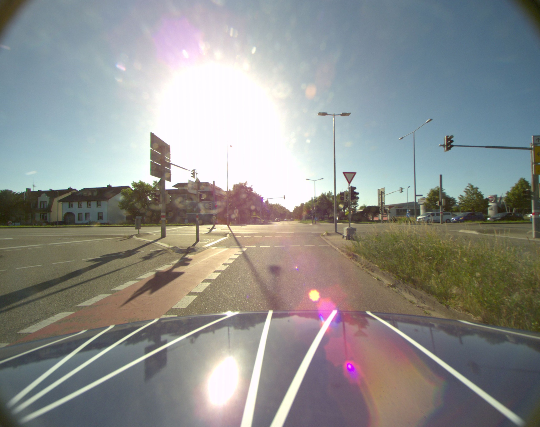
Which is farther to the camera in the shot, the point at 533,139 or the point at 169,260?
the point at 533,139

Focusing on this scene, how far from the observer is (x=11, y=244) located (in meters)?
11.3

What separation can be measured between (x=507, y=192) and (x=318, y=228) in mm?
61010

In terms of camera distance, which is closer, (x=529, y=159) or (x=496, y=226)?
(x=529, y=159)

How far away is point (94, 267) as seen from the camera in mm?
6403

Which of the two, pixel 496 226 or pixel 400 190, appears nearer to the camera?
pixel 496 226

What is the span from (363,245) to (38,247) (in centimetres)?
1659

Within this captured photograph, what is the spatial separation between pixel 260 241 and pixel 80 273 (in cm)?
764

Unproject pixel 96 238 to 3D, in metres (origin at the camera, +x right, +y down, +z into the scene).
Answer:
(-12.56, 1.65, 13.64)

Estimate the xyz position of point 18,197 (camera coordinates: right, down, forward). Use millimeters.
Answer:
(-65010, -4621, 48889)

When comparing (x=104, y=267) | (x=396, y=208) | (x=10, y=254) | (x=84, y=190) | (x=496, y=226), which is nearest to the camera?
(x=104, y=267)

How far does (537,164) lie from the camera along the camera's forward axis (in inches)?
425

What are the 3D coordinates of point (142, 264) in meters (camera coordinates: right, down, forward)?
(-4.48, 1.71, 6.59)

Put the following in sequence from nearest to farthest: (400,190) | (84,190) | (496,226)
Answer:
(496,226), (400,190), (84,190)

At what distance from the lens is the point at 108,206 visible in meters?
46.1

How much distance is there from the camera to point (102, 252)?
28.6 feet

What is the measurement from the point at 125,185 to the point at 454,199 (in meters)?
81.2

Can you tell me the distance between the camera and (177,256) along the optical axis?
25.2 feet

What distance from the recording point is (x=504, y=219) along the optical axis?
85.3 ft

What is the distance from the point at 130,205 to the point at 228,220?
77.7ft

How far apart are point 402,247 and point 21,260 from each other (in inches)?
542

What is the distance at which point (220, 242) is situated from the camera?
11.1 metres

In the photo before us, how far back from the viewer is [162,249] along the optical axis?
30.7ft
